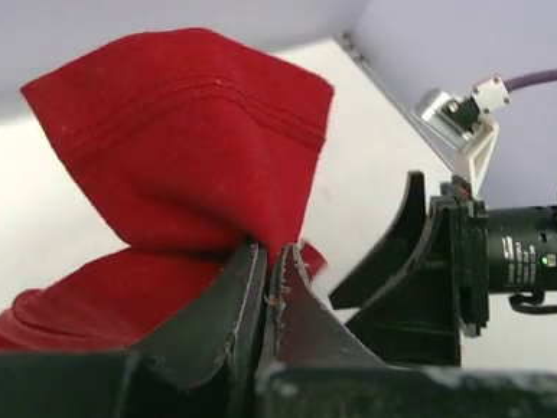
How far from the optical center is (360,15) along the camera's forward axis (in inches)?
39.22

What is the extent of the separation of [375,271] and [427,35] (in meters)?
0.609

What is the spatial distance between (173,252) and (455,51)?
0.830 meters

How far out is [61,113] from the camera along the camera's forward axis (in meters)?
0.159

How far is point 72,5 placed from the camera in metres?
0.606

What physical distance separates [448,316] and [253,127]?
0.223 m

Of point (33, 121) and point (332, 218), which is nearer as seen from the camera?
point (33, 121)

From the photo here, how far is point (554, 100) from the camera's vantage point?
789mm

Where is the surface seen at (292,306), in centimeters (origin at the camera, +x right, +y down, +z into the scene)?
(0.2, 1.7, 9.8)

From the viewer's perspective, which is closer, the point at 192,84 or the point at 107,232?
the point at 192,84

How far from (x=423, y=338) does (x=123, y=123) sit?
0.795ft

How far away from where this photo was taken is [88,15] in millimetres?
631

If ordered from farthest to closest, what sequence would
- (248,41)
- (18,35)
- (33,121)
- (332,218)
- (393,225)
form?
(248,41), (332,218), (33,121), (18,35), (393,225)

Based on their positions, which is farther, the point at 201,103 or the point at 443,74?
the point at 443,74

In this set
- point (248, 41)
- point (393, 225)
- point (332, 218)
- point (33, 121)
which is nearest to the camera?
point (393, 225)

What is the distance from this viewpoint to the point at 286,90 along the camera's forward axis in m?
0.162

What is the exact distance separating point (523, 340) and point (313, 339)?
0.756m

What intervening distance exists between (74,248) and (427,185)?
51.3 cm

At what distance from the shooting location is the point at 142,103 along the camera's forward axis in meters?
0.154

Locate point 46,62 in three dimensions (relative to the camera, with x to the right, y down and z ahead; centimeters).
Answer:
(-26.9, -17.0, 65.6)

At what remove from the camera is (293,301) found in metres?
0.100

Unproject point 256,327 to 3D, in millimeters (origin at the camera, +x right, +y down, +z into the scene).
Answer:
(-4, 19, 93)

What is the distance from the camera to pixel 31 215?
1.976 ft
